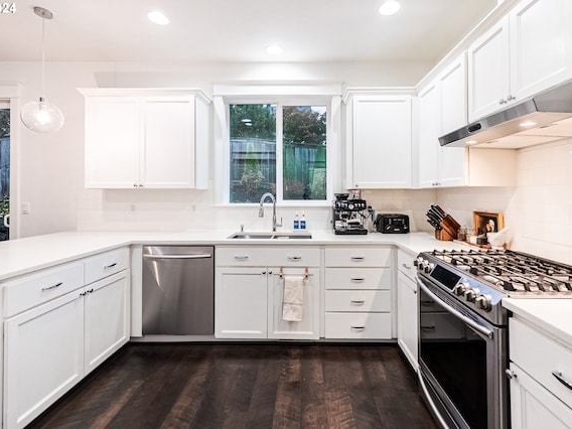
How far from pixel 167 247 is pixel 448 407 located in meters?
2.23

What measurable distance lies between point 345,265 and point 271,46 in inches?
84.3

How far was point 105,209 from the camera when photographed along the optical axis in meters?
3.42

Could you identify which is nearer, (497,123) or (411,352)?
(497,123)

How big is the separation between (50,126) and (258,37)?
6.13 ft

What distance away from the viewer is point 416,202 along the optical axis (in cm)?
331

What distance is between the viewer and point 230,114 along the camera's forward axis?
355 centimetres

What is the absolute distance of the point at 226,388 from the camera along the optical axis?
2.09m

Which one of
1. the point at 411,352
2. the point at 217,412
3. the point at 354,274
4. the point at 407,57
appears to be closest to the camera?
the point at 217,412

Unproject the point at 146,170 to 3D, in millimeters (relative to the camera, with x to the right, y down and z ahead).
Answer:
(-1335, -421, 3067)

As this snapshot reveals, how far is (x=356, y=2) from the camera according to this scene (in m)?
2.32

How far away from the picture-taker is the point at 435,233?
9.13ft

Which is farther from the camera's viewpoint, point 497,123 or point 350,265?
point 350,265

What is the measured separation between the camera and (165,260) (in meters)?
2.68

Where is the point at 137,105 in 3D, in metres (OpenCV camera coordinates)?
(-1.41, -1.04, 3.05)

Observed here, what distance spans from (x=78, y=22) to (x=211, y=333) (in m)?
2.80

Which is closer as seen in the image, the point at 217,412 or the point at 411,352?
the point at 217,412

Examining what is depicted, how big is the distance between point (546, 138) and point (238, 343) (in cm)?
260

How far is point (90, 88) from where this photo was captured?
128 inches

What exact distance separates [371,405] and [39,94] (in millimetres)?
4221

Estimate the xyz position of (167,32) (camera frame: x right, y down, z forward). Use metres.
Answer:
(-1.03, -1.58, 2.77)

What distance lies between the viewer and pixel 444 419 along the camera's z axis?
157 centimetres

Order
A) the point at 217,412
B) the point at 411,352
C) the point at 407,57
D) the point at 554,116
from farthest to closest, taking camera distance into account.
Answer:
the point at 407,57 > the point at 411,352 > the point at 217,412 > the point at 554,116
